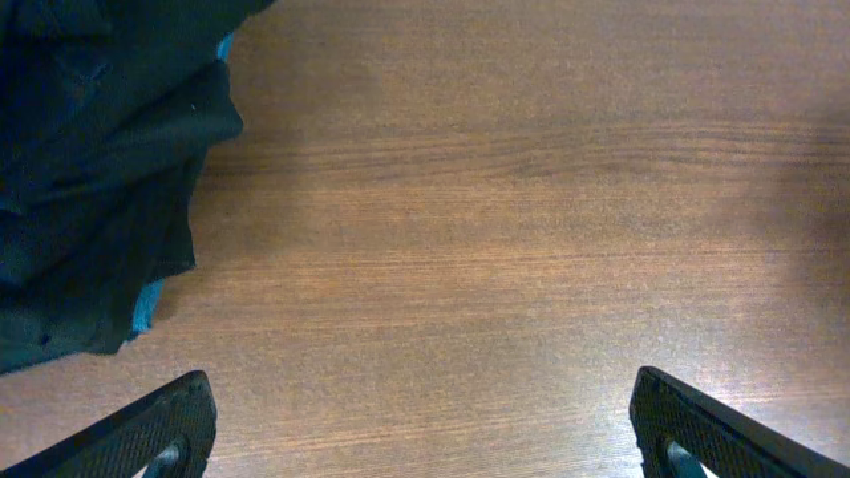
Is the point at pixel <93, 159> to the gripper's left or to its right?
left
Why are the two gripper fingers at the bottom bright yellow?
They aren't yellow; they're black.
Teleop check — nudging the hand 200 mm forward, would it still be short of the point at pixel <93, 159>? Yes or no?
No
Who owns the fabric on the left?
Can't tell from the photo.
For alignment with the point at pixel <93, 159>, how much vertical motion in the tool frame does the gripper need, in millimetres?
up 23
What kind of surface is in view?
A brown wood-grain surface.
